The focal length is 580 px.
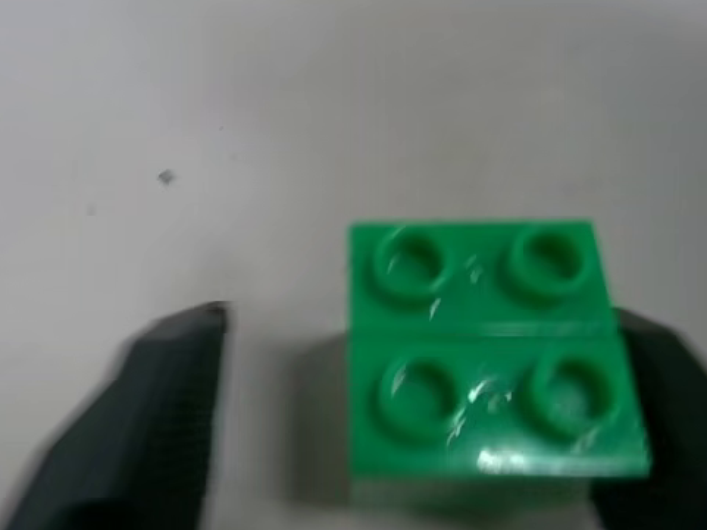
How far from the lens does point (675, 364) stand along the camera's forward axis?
79mm

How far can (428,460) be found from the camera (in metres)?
0.07

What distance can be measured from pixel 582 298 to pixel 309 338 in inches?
2.08

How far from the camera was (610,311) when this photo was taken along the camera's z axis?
3.12 inches

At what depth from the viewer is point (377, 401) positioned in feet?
0.24

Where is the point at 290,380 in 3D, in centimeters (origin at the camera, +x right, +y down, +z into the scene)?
(-1.2, 2.2, 10.9)

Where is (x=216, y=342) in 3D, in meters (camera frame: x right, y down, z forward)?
(-0.021, 0.012, 0.090)

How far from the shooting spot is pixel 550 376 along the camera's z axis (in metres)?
0.07

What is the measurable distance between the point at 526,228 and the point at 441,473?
3.7 centimetres

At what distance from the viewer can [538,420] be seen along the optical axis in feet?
0.23

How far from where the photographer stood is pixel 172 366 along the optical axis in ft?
0.25

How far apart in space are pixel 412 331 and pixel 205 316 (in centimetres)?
3.4

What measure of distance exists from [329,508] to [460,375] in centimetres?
4.0

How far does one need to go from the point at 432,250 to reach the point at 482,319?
0.01 meters

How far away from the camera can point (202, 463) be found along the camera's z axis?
80 millimetres

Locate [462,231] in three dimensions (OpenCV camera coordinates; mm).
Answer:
(16, -5, 84)

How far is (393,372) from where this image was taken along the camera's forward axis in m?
0.07
